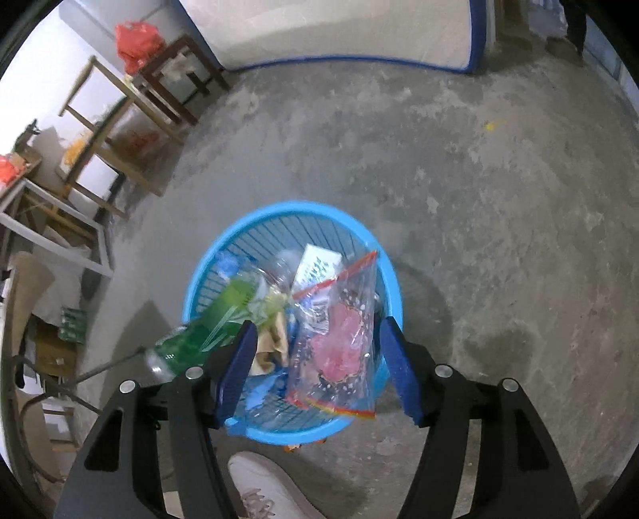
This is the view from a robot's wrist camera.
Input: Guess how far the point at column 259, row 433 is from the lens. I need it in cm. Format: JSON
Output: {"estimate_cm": 18.8}
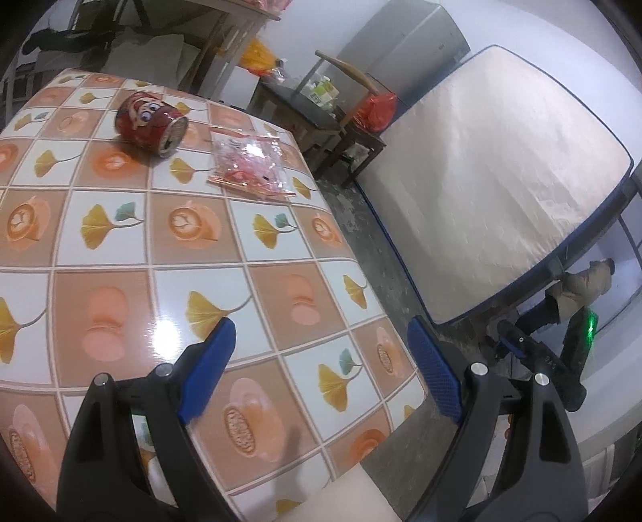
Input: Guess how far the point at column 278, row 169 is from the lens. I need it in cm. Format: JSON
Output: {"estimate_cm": 39.2}
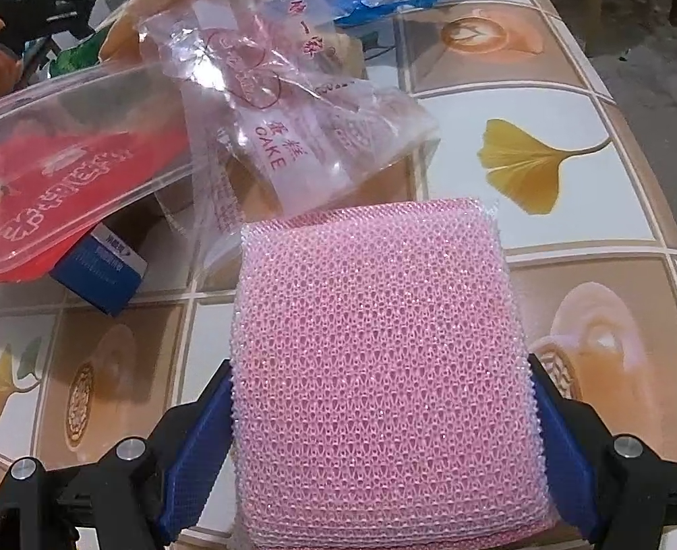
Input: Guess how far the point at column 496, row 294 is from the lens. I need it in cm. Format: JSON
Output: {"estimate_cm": 10.6}
